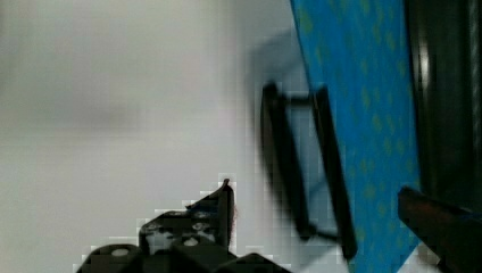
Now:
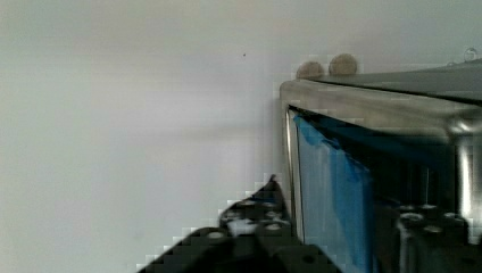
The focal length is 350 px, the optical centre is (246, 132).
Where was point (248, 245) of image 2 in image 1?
on the gripper
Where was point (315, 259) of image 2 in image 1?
on the gripper
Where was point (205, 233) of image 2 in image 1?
on the gripper
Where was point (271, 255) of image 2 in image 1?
on the gripper
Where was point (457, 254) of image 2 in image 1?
on the gripper
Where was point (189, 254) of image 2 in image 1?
on the gripper
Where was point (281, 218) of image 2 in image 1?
on the gripper
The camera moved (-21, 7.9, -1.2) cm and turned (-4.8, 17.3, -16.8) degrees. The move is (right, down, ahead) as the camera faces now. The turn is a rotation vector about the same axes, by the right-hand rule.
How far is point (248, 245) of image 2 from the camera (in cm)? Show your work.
In image 1: it moves with the camera, so can't triangulate
Depth by eye ~ 11.0 cm
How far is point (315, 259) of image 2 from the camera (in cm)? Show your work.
In image 1: it moves with the camera, so can't triangulate
Depth by eye ~ 8.6 cm
